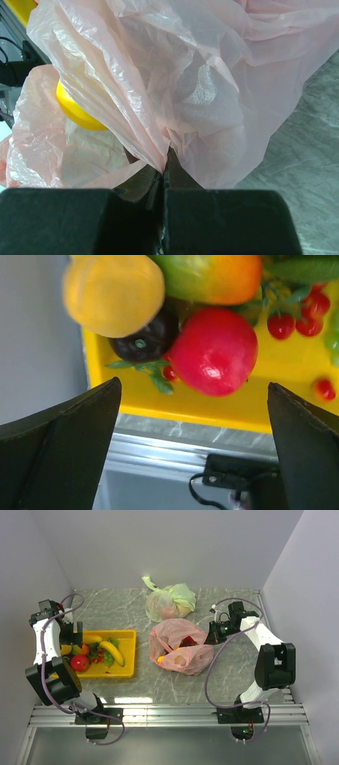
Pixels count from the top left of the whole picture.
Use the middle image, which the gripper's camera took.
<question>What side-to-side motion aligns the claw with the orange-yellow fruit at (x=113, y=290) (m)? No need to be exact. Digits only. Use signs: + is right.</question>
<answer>-0.05</answer>
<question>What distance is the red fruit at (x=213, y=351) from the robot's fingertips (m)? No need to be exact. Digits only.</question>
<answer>0.06</answer>
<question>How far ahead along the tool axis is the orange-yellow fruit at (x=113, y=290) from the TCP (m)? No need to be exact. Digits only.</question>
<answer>0.05</answer>
